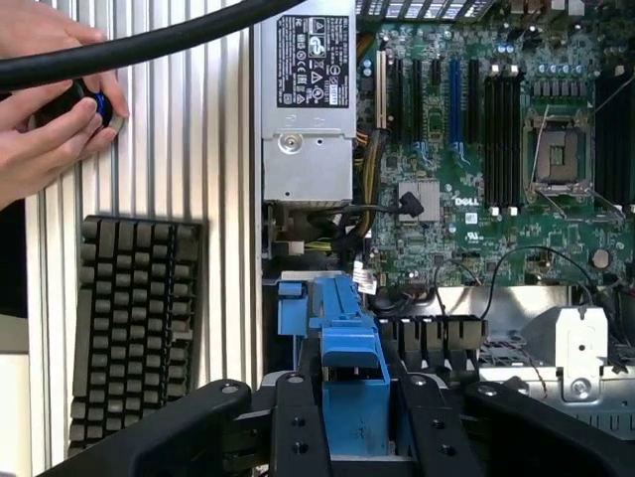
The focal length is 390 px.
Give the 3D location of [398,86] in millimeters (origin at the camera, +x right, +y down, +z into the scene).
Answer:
(87, -166, 415)

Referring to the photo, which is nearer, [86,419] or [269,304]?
[269,304]

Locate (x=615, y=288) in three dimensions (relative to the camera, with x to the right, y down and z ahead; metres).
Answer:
(0.321, 0.049, 0.416)

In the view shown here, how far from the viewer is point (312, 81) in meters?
0.272

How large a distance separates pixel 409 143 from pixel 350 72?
170mm

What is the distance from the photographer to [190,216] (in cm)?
44.0

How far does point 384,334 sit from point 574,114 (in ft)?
1.068

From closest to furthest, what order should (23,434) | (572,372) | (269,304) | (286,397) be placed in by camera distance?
(286,397)
(269,304)
(572,372)
(23,434)

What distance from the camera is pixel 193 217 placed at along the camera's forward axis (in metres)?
0.440

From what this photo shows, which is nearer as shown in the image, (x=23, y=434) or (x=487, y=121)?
(x=487, y=121)

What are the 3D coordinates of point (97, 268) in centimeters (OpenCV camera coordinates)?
(-23.0, 2.7, 40.6)

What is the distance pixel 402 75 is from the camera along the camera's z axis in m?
0.414

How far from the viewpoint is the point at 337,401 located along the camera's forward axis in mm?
115

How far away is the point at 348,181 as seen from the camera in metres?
0.276

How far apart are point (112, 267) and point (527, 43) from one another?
19.94 inches

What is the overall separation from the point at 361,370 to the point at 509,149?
0.387 meters

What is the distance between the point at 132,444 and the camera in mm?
79

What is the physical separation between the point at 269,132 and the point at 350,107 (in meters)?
0.060

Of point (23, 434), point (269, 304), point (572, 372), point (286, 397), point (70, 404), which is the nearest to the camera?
point (286, 397)

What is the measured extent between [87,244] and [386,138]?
12.62 inches

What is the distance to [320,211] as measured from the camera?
350 millimetres

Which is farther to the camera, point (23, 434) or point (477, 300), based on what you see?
point (23, 434)

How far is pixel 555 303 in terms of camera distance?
17.52 inches
